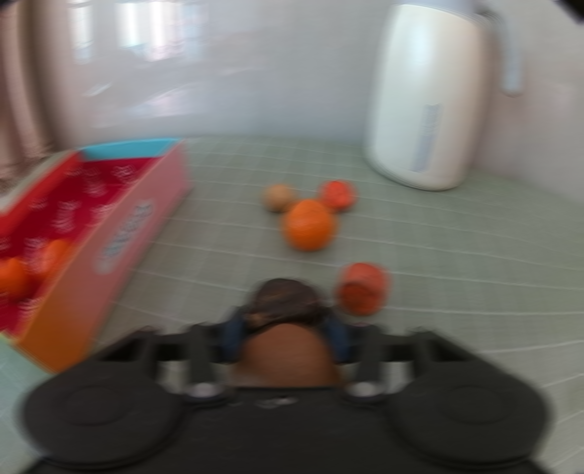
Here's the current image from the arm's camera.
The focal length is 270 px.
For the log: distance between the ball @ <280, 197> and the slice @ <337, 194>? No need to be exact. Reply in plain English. The straight-line distance between the ball @ <280, 197> and the slice @ <337, 194> is 0.05 m.
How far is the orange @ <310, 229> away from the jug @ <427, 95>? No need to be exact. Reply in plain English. The jug @ <427, 95> lies at a distance from the orange @ <310, 229> of about 0.19 m.
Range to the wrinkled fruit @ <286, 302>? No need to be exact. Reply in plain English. The wrinkled fruit @ <286, 302> lies at roughly 0.12 m from the camera.
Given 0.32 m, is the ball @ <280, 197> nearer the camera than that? yes
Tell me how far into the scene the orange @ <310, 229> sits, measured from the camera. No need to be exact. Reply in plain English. Relative to the camera, the orange @ <310, 229> sits at a depth of 0.19 m.
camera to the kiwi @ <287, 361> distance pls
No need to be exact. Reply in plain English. From the lens, the kiwi @ <287, 361> is about 0.09 m away.
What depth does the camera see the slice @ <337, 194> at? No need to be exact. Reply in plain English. The range from the camera to the slice @ <337, 194> is 0.24 m.
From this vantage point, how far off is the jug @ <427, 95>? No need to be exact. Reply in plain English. Measured from the camera, the jug @ <427, 95> is 0.21 m away.
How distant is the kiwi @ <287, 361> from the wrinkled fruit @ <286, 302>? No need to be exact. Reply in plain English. In the real scene, the wrinkled fruit @ <286, 302> and the kiwi @ <287, 361> are separated by 0.03 m, point to point.
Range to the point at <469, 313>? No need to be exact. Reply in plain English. The point at <469, 313> sits 0.16 m from the camera.
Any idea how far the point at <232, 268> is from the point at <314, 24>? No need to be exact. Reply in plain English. The 3D distance between the point at <232, 268> and the point at <314, 24> comes to 0.34 m.
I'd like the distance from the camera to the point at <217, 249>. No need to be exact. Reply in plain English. The photo places the point at <217, 249> at a depth of 0.21 m.
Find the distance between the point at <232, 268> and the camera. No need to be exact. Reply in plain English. The estimated depth of the point at <232, 268> from the camera is 0.20 m.
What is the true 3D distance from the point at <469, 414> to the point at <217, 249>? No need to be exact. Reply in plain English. Measured point to point, the point at <469, 414> and the point at <217, 249> are 0.20 m apart.
